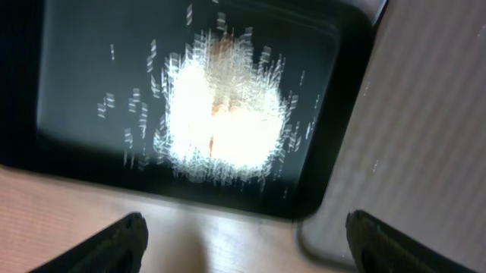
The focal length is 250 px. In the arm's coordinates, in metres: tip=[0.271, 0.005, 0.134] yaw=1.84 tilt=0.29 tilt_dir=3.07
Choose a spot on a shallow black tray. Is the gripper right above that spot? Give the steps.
Shallow black tray: pixel (36, 152)
Spot straight below the gripper: (229, 145)
Offset right in the image ≈ -0.169 m
Offset up in the image ≈ -0.002 m
Image right, in the arm's axes = (cos(yaw), sin(yaw)) = (cos(1.84), sin(1.84)) = (-0.266, 0.964)
Image up, in the arm's axes = (-sin(yaw), cos(yaw)) = (-0.964, -0.266)
Move = offset right × image right + offset up × image up = -0.169 × (-0.266, 0.964) + (-0.002) × (-0.964, -0.266) = (0.047, -0.162) m
Goal = tip + move = (0.271, 0.005) + (0.047, -0.162) = (0.318, -0.157) m
Length of the move = √(0.047² + (-0.162)²) = 0.169 m
Lined up (within 0.02 m)? 0.169 ≥ 0.02, so no
